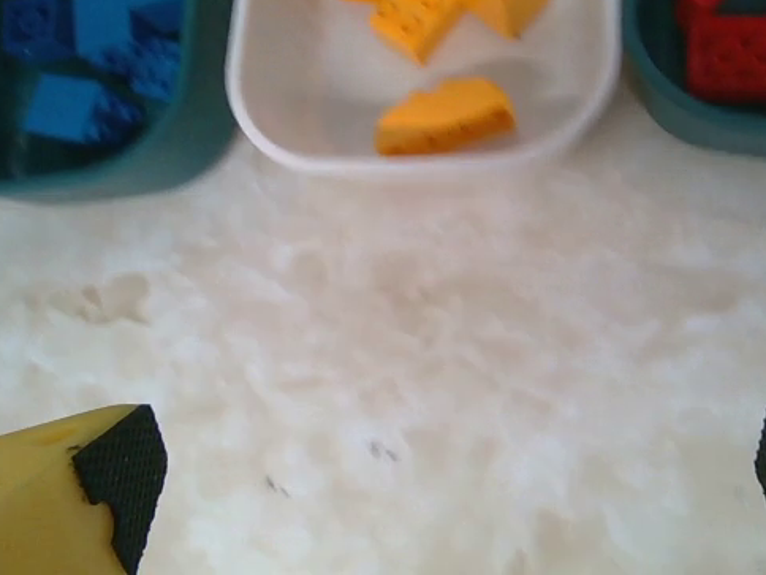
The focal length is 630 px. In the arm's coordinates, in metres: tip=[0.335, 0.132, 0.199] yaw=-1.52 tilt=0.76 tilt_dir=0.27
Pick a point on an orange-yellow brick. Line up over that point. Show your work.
Orange-yellow brick: at (418, 11)
Where the gripper would land: (547, 403)
Offset right in the picture ≈ -0.053 m
Offset up in the picture ≈ 0.185 m
Picture right, in the arm's axes = (cos(yaw), sin(yaw)) = (cos(-1.52), sin(-1.52)) = (0.051, -0.999)
Picture up, in the arm's axes = (-sin(yaw), cos(yaw)) = (0.999, 0.051)
Move = offset right × picture right + offset up × picture up = -0.053 × (0.051, -0.999) + 0.185 × (0.999, 0.051) = (0.182, 0.062) m
New position = tip + move = (0.335, 0.132) + (0.182, 0.062) = (0.517, 0.194) m
Length of the move = √(0.182² + 0.062²) = 0.192 m
Already lined up (within 0.02 m)? 0.192 ≥ 0.02, so no
